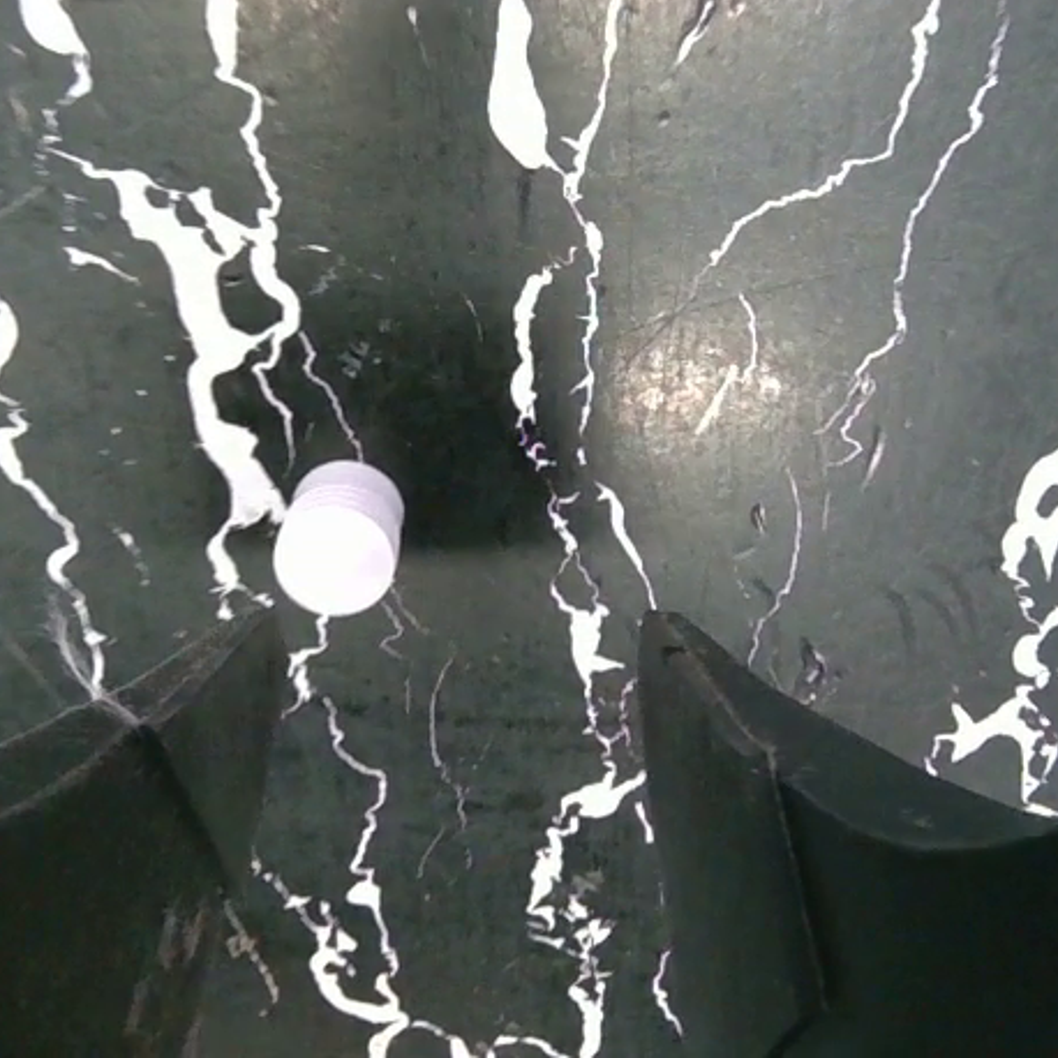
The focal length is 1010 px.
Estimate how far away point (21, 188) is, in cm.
15.6
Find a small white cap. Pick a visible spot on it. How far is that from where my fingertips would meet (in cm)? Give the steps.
Where the fingertips would meet: pixel (454, 632), depth ≈ 14.9 cm
Small white cap: pixel (338, 539), depth ≈ 16.3 cm
Forward = object depth - fingertip depth = 16.3 - 14.9 = 1.4 cm
Right of the fingertips ≈ -2.0 cm
Down from the fingertips ≈ -1.3 cm
Straight-line distance = √(forward² + right² + down²) = √(1.4² + (-2.0)² + (-1.3)²) = 2.8 cm
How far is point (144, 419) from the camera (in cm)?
17.3
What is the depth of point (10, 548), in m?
0.18
